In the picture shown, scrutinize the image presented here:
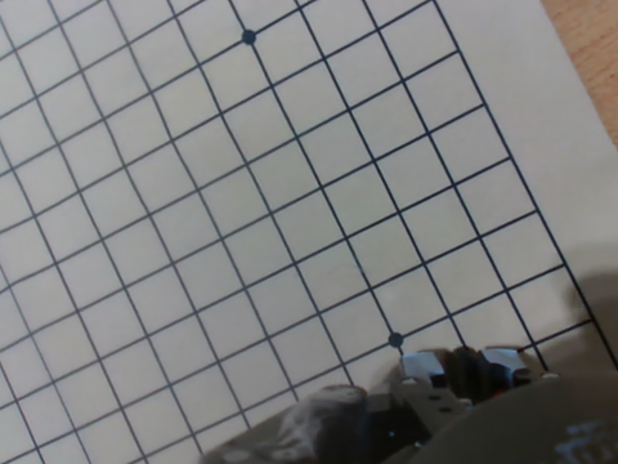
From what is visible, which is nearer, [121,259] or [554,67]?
[554,67]

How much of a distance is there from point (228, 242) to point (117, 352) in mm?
68

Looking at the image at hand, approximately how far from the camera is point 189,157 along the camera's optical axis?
0.813 feet

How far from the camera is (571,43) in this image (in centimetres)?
21.1

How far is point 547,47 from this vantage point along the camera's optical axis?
213mm

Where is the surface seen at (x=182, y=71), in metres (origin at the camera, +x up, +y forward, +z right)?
(0.066, 0.247, -0.052)

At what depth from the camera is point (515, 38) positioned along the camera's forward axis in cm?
21.6

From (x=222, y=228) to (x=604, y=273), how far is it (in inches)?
5.95

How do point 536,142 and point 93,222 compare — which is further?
point 93,222

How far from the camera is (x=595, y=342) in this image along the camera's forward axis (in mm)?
212

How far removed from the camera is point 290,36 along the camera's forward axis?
0.24 m

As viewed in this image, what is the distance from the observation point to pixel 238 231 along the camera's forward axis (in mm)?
244

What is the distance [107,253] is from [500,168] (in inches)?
6.57

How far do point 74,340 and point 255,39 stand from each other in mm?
150

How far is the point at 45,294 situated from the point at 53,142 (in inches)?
2.59

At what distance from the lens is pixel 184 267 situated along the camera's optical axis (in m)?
0.25

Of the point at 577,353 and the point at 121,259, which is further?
the point at 121,259

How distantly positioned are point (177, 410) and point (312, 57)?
0.16m

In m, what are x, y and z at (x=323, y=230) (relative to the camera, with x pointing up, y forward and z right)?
(0.001, 0.235, 0.006)

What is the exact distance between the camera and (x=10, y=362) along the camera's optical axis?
0.884ft

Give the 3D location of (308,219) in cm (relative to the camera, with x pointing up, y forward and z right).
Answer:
(0.5, 23.7, 0.0)
